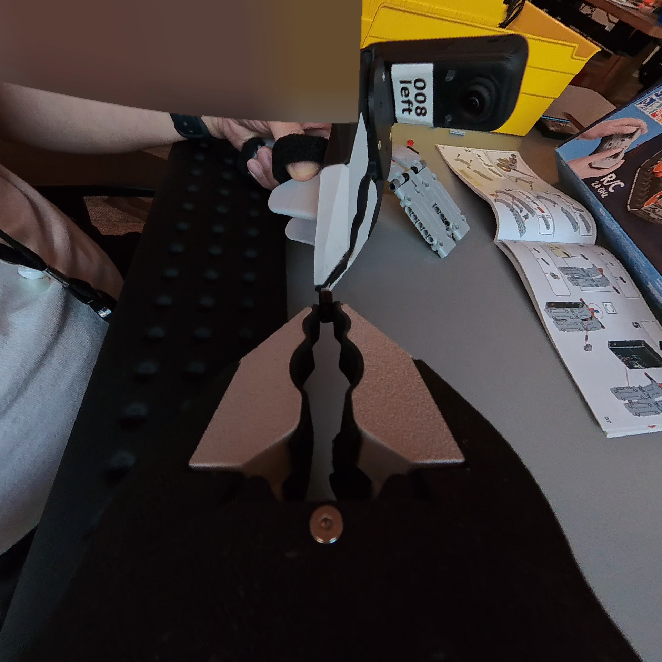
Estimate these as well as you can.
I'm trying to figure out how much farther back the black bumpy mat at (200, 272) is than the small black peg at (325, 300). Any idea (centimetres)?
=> 3.2 centimetres
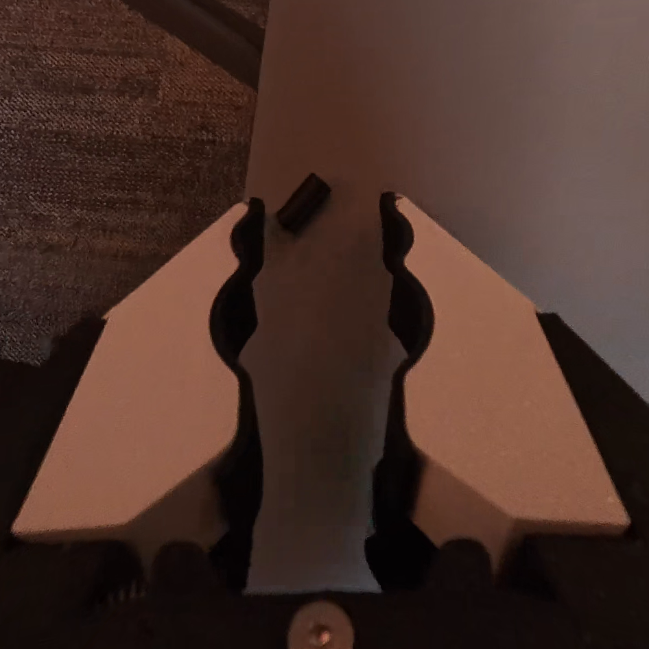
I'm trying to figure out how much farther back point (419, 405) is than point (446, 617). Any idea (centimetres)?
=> 2.5 centimetres
